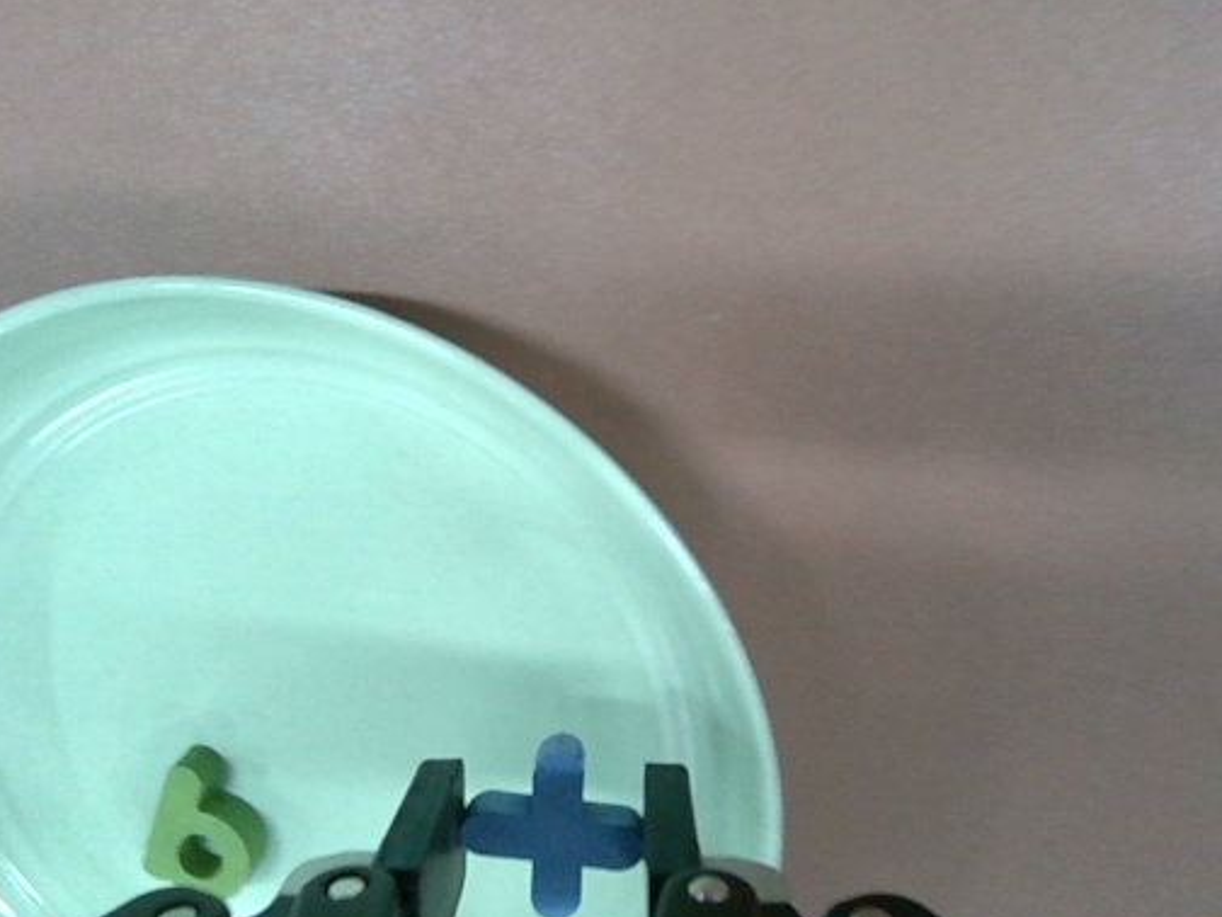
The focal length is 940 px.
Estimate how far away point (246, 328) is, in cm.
16.6
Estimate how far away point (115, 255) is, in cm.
18.1
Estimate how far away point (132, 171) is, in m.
0.176
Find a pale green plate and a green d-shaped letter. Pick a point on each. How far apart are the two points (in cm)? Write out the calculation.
Pale green plate: at (190, 513), depth: about 19.0 cm
Green d-shaped letter: at (200, 821), depth: about 20.2 cm
Gap in the image plane: about 6.7 cm
Depth gap = 20.2 - 19.0 = 1.2 cm
Total distance = sqrt(gap in the image plane^2 + depth gap^2) = sqrt(6.7^2 + 1.2^2) = 6.8 cm
